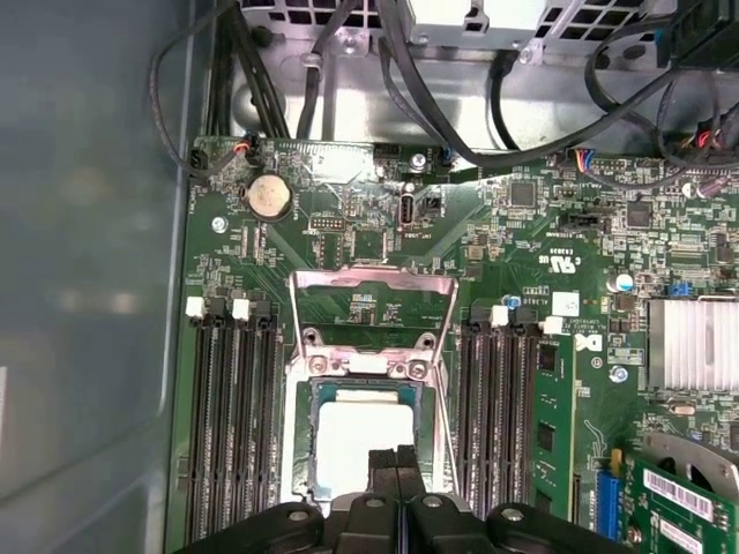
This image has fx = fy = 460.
[request] From where the camera stands, is the cpu cover at (371,277) or pixel (94,383) closer? Return JSON.
[reply] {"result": "pixel (94,383)"}
[request] distance camera pixel (198,493)
Answer in centimeters. Return JSON.
[reply] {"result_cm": 21.0}
[request] Guess how far pixel (297,240) is from the lens. Answer in centimeters. Return JSON.
[reply] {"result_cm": 22.0}
[request] Find the distance between pixel (667,237) and the camera. Answer in centimeters. Return JSON.
[reply] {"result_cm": 22.4}
[request] Say how far pixel (198,493) is from the cpu cover at (371,277). Answer in centimeters. Return JSON.
[reply] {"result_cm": 12.8}
